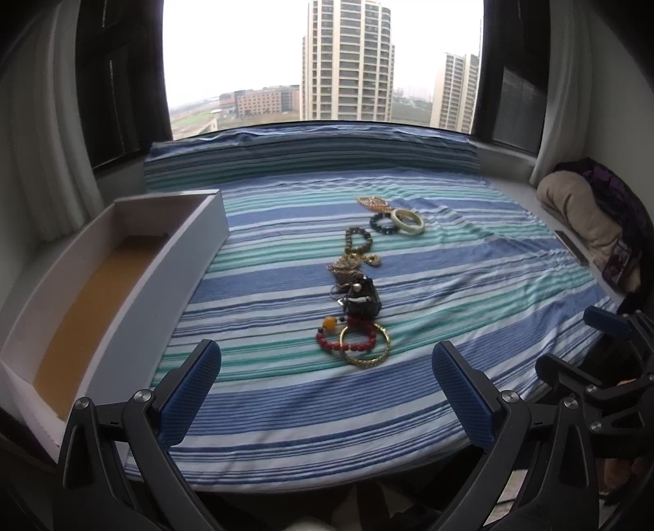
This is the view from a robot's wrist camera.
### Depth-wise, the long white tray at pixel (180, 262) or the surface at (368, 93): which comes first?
The long white tray at pixel (180, 262).

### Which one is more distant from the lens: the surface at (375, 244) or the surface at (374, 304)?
The surface at (375, 244).

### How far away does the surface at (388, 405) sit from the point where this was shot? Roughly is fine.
0.25 m.

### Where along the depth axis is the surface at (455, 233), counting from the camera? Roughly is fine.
0.50 m.

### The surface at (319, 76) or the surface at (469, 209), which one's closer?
The surface at (469, 209).

